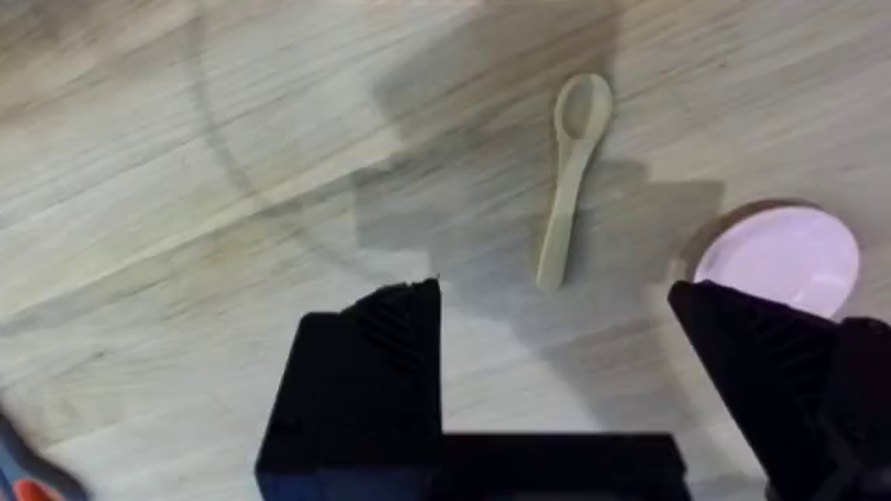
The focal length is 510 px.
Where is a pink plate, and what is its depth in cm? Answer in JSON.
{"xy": [776, 258], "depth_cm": 25.9}
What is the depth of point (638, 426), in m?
0.32
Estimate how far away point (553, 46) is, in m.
0.23
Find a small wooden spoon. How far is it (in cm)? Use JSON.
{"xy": [571, 176], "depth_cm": 25.2}
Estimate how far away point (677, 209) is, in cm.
25.7
